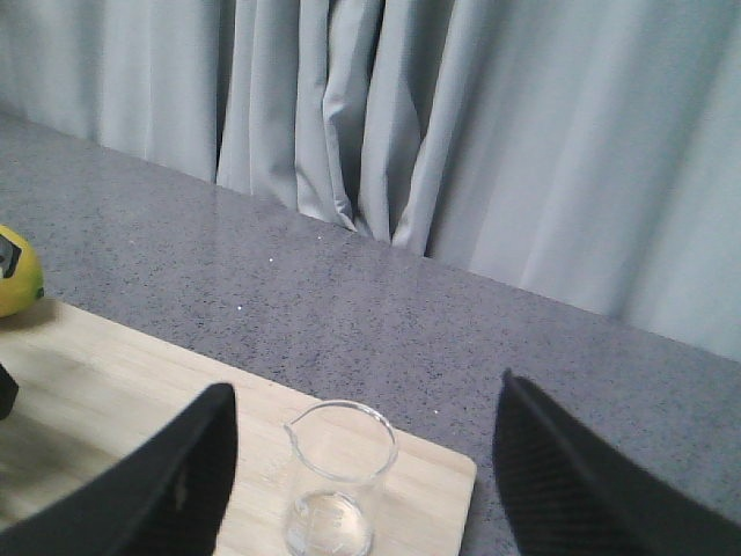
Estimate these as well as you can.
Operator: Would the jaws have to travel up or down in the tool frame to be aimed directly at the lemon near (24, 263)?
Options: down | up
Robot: down
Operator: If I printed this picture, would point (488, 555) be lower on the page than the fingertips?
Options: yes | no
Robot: yes
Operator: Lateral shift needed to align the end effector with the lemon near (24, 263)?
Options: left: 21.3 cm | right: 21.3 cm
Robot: left: 21.3 cm
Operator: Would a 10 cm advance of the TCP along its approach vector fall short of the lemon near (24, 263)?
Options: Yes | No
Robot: Yes
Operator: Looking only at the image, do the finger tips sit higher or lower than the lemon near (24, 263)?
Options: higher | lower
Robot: lower
